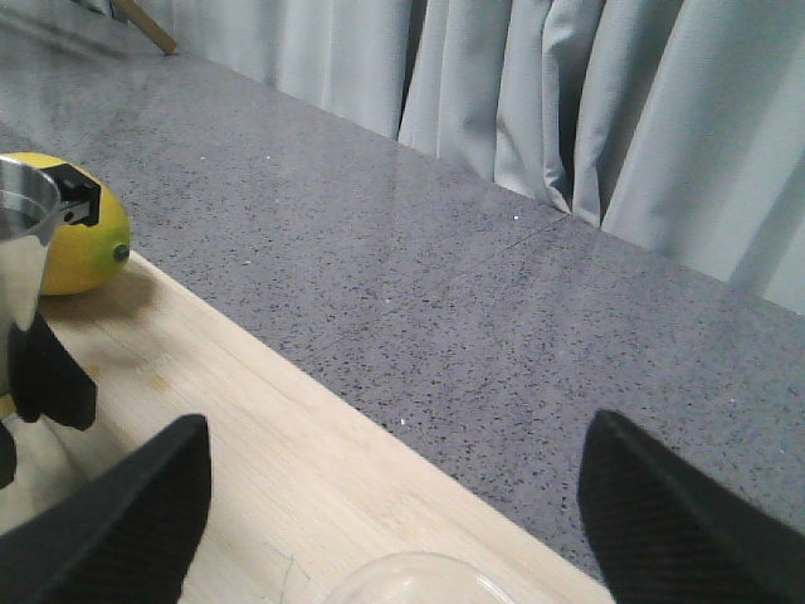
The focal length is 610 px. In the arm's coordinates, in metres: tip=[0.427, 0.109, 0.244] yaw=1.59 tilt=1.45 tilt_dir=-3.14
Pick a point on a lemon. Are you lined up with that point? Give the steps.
Lemon: pixel (88, 254)
Where the gripper would land if lowered straight down: below the image
Offset right in the image ~ -0.134 m
Offset up in the image ~ 0.162 m
Image right, in the arm's axes = (cos(yaw), sin(yaw)) = (cos(1.59), sin(1.59)) = (-0.019, 1.000)
Image up, in the arm's axes = (-sin(yaw), cos(yaw)) = (-1.000, -0.019)
Move = offset right * image right + offset up * image up = -0.134 * (-0.019, 1.000) + 0.162 * (-1.000, -0.019) = (-0.159, -0.137) m
New position = tip + move = (0.427, 0.109) + (-0.159, -0.137) = (0.268, -0.028) m
Length of the move = sqrt((-0.159)**2 + (-0.137)**2) = 0.210 m
Lined up (within 0.02 m)? 0.210 >= 0.02, so no
